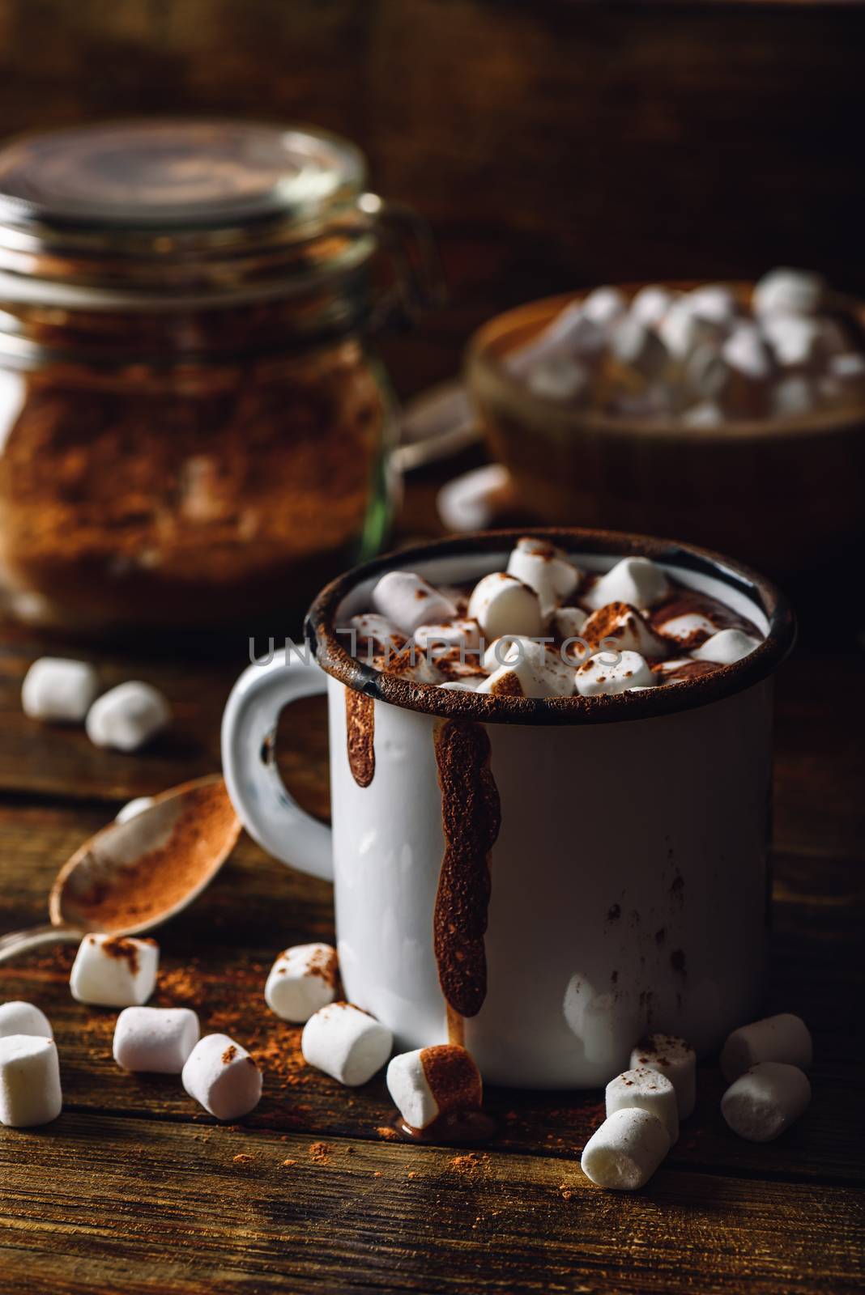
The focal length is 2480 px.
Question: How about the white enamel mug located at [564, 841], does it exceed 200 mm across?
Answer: no

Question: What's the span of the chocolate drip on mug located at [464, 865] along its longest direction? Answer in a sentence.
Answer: It measures roughly 56 mm.

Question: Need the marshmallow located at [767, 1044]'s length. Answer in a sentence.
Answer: I'd put the marshmallow located at [767, 1044] at 17 mm.

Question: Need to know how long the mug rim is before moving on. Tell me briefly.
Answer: Looks like 86 mm.

